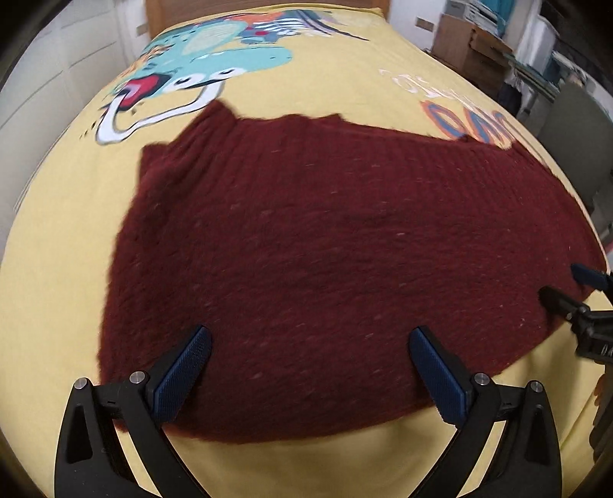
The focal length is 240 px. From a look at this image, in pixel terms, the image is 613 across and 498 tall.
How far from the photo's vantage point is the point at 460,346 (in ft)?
0.37

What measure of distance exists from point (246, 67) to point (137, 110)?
0.726ft

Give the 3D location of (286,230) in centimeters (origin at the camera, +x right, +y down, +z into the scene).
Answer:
(-1.4, -1.6, 13.5)

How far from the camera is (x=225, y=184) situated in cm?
14.8

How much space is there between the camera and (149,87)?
319mm

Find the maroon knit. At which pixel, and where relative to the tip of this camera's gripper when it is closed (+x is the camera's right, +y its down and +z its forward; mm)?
(326, 249), offset (9, -39, 1)

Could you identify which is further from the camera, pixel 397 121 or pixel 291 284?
pixel 397 121

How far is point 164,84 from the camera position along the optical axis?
0.32 metres

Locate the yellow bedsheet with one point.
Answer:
(50, 238)

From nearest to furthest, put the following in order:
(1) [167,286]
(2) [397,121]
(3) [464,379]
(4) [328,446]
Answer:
(3) [464,379], (4) [328,446], (1) [167,286], (2) [397,121]

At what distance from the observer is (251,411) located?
95mm

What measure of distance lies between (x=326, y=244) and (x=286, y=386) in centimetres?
7.8

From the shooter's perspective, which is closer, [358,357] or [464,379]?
[464,379]

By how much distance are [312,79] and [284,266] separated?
0.34m

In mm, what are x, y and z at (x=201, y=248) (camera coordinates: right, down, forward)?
(-63, -5, 129)

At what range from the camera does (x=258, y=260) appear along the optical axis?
0.418 feet

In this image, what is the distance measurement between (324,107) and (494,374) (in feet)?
1.04

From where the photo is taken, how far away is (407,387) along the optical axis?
10.5cm

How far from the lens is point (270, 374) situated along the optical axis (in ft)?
0.34
